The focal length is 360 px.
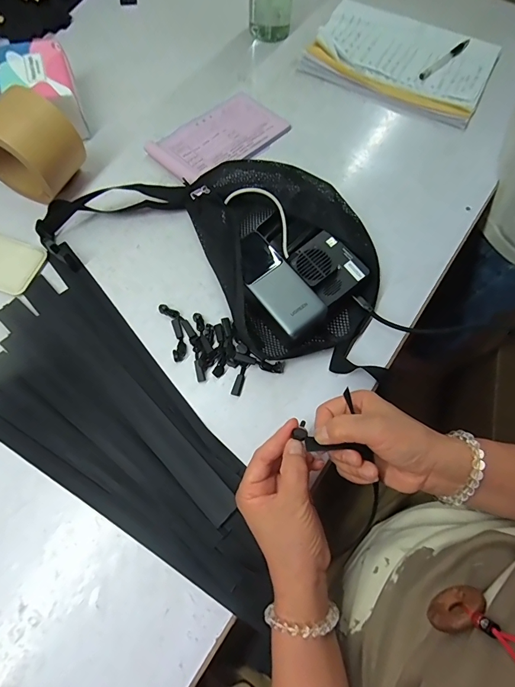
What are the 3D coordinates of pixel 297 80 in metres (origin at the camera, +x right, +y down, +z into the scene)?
(0.065, -0.425, 0.586)

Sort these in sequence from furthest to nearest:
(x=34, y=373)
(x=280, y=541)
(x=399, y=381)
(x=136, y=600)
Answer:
(x=399, y=381) → (x=34, y=373) → (x=136, y=600) → (x=280, y=541)

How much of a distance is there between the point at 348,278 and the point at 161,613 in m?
0.372

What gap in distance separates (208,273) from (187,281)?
0.028 metres

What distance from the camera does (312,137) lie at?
1.750 feet

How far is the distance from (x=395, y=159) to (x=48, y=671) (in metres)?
0.701

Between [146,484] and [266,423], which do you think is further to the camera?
[266,423]

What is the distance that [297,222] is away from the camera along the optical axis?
447 mm

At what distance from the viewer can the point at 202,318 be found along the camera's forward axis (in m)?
0.423

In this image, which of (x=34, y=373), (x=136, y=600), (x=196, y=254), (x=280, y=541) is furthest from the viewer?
(x=196, y=254)

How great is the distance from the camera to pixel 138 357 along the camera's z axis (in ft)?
1.333

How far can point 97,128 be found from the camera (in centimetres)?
53.5

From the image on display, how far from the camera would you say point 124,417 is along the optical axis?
373 millimetres

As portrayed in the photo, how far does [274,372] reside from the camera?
1.323 feet

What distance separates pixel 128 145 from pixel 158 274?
8.89 inches

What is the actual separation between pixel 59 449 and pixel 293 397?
0.801 feet

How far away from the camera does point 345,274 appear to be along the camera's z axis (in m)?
0.410

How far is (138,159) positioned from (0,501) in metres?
0.453

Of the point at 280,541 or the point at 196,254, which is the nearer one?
the point at 280,541

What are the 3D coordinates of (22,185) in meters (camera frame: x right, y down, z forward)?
(-0.298, -0.201, 0.460)

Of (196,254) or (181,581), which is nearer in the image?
(181,581)

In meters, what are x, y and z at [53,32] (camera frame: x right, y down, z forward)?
(-0.344, -0.524, 0.612)

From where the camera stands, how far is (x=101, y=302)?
1.414 ft
